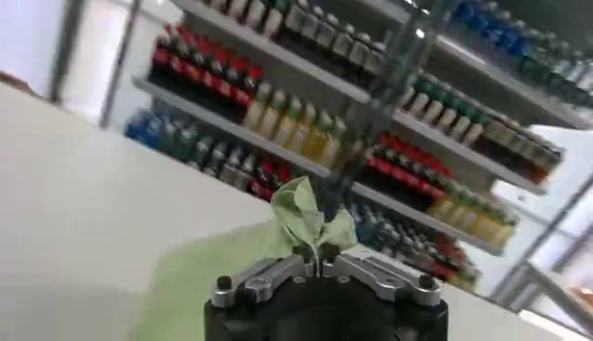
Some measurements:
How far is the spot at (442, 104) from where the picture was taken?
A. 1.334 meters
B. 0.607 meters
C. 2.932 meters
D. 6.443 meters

A. 1.334 meters

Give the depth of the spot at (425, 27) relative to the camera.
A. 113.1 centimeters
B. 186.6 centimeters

A. 113.1 centimeters

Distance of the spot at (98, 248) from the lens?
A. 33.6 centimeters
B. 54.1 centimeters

A. 33.6 centimeters

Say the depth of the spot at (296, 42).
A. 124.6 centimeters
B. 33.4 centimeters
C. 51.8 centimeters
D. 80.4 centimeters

A. 124.6 centimeters

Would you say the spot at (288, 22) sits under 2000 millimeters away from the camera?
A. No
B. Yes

B. Yes

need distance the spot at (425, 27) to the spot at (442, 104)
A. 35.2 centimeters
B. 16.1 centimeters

A. 35.2 centimeters

